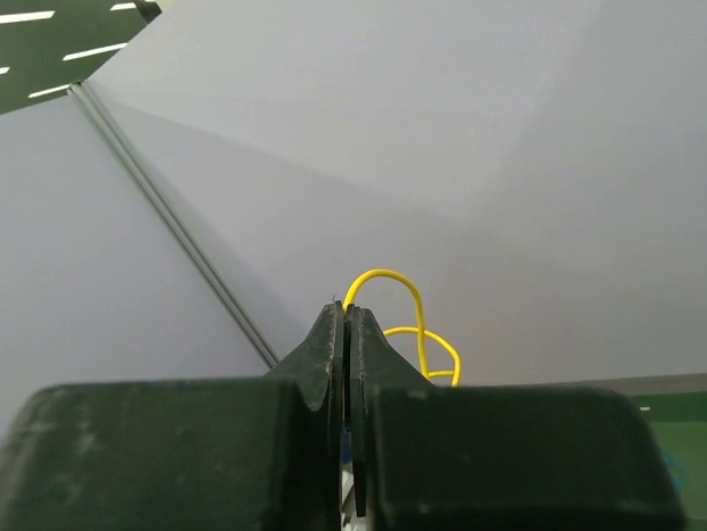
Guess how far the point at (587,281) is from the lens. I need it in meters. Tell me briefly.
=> From the lens, the point at (587,281) is about 0.736 m away.
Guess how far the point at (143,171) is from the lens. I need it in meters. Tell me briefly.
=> From the lens, the point at (143,171) is about 0.995 m away.
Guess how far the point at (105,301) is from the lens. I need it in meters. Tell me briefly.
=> From the lens, the point at (105,301) is about 0.886 m away.
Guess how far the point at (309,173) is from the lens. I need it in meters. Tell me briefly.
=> From the lens, the point at (309,173) is about 0.830 m away.
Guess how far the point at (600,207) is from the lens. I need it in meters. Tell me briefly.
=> From the lens, the point at (600,207) is about 0.660 m away.
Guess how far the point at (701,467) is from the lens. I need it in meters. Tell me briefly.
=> From the lens, the point at (701,467) is about 0.629 m away.
